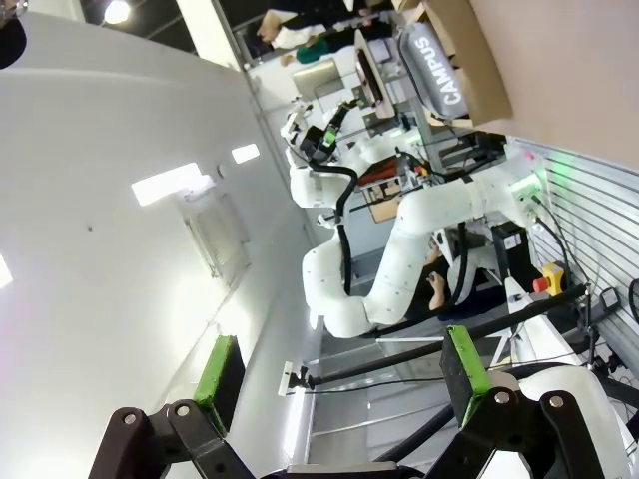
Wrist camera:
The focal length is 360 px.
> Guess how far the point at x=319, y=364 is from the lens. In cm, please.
430.0 centimeters.
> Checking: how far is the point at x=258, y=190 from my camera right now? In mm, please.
4364 millimeters.
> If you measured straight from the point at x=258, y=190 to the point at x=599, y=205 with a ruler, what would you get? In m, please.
4.059 meters.
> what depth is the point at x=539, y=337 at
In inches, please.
35.2 inches.
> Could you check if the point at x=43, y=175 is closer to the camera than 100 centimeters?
No.
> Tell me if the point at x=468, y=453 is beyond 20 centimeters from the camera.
No.
